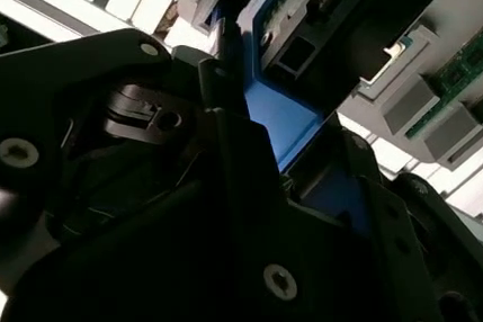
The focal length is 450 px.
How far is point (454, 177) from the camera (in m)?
0.322
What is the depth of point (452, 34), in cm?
25.8
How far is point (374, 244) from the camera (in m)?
0.084
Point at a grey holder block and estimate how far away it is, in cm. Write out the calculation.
Location: (403, 110)
Edges: (386, 124), (429, 88)
Span in pixels = √((429 − 386)² + (124 − 88)²) = 56 px
Actual span ≈ 3.4 cm
Depth = focal length × actual span ÷ span in pixels = 450 × 3.4 ÷ 56 = 27.3 cm
